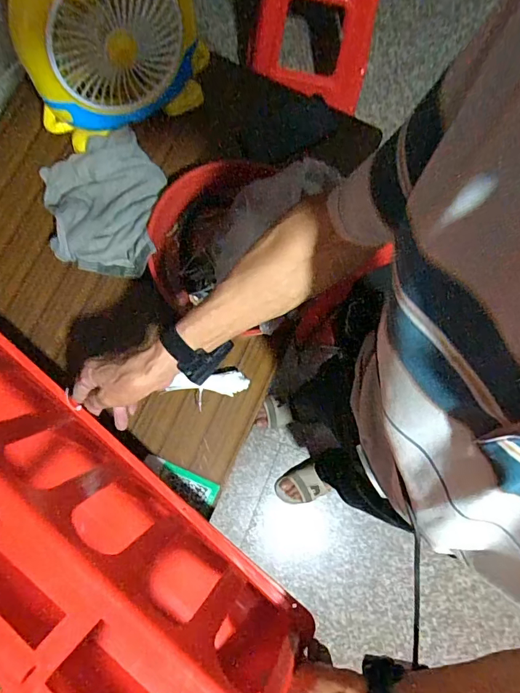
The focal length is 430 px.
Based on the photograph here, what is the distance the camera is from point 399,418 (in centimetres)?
32.9

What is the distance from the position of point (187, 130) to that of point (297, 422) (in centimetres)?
89.4

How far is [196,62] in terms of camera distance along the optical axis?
0.68 m

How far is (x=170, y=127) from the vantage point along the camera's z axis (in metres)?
0.74

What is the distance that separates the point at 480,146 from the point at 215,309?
273mm

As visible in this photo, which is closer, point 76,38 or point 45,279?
point 76,38

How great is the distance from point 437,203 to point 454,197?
13 millimetres

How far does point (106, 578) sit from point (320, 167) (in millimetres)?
549

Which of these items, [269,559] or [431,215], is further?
[269,559]

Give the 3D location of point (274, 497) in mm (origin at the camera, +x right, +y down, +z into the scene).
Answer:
(47, 482, 1340)

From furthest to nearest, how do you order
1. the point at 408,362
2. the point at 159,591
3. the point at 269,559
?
the point at 269,559, the point at 159,591, the point at 408,362

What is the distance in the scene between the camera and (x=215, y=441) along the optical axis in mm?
648

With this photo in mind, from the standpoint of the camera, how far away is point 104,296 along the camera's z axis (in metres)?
0.66

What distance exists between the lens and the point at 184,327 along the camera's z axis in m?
0.45

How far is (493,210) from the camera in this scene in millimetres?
224

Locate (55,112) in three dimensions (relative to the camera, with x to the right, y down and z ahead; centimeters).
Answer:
(-29.0, -33.0, 62.3)

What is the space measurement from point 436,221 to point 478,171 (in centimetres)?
3.2

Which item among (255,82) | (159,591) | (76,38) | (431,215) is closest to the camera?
(431,215)

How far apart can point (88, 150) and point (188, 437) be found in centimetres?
47.4

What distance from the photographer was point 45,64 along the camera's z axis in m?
0.56

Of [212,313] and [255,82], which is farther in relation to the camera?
[255,82]

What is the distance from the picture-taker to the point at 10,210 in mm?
665

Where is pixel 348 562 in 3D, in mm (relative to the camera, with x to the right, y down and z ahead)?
(275, 678, 1315)
